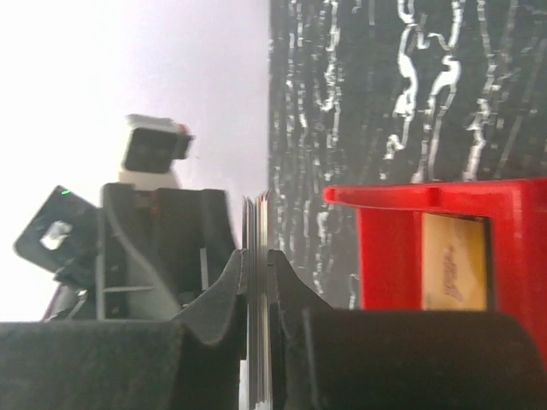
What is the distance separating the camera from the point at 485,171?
0.682 ft

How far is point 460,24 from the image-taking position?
0.717ft

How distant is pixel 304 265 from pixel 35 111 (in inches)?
20.01

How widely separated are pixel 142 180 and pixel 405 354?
297 mm

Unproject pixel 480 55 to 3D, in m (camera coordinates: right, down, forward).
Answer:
(0.114, -0.082, 0.206)

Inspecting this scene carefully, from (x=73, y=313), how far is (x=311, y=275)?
0.924ft

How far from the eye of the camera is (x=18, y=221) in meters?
0.650

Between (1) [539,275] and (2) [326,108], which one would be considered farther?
(2) [326,108]

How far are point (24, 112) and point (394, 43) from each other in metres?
0.598

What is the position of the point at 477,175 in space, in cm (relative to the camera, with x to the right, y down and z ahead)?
(11.7, -1.7, 21.4)

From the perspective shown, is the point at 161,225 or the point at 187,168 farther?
the point at 187,168

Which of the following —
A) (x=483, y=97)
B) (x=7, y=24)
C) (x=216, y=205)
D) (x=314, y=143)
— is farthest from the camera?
(x=7, y=24)

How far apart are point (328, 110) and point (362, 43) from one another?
0.088 metres

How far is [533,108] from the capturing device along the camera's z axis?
0.584ft

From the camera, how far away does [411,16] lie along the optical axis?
0.856 feet

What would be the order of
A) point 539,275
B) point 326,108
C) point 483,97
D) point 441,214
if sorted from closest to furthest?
point 539,275 < point 483,97 < point 441,214 < point 326,108

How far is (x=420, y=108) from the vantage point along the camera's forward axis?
257mm

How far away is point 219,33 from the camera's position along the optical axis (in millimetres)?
637

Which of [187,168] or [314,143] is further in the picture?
[187,168]

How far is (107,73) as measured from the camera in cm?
61.5

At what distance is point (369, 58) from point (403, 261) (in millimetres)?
174

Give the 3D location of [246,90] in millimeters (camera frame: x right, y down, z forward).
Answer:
(-50, -208, 677)

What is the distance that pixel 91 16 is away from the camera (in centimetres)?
58.4
